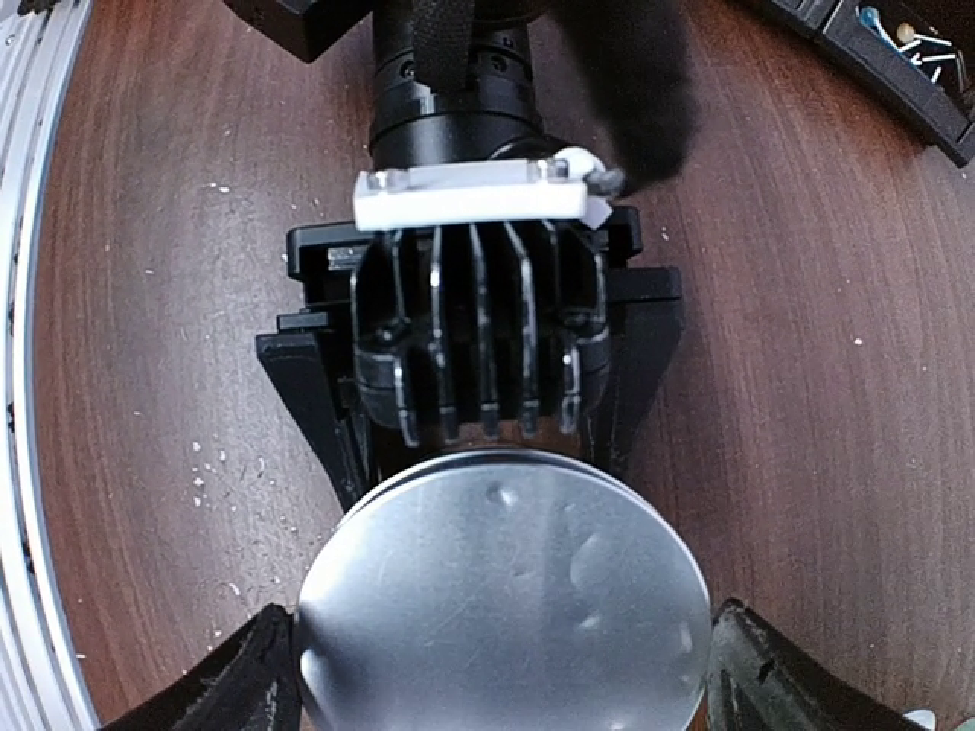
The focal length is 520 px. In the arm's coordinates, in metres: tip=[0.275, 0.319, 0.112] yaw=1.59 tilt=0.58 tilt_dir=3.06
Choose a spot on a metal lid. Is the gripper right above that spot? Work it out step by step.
Metal lid: at (498, 590)
Spot straight below the gripper: (503, 638)
Gap right in the image ≈ -0.001 m
Gap up in the image ≈ 0.012 m
Image right, in the arm's axes = (cos(yaw), sin(yaw)) = (cos(1.59), sin(1.59)) = (-0.019, 1.000)
Image up, in the arm's axes = (-sin(yaw), cos(yaw)) = (-1.000, -0.019)
Move = gap right * image right + gap up * image up = -0.001 * (-0.019, 1.000) + 0.012 * (-1.000, -0.019) = (-0.012, -0.001) m
Goal = tip + move = (0.275, 0.319) + (-0.012, -0.001) = (0.263, 0.318) m
Distance to move = sqrt((-0.012)^2 + (-0.001)^2) = 0.012 m
Lined up (within 0.02 m)? 0.012 < 0.02, so yes
